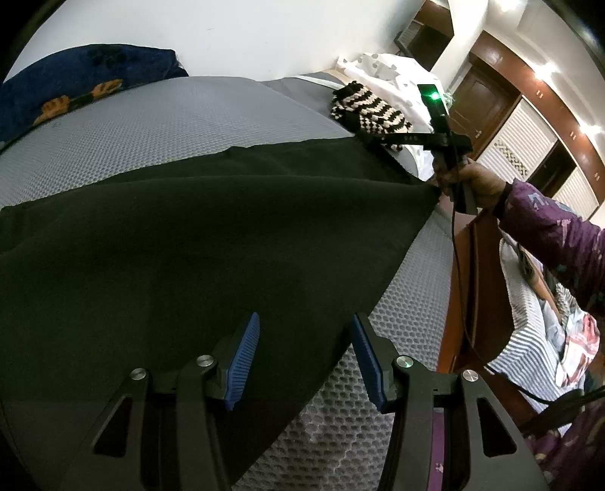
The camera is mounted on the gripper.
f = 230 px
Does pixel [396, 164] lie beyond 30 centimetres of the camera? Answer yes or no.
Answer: Yes
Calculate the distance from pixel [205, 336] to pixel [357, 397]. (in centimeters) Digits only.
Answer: 9.4
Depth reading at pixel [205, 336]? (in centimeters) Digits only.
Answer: 10.9
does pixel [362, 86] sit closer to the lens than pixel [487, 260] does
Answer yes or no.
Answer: Yes
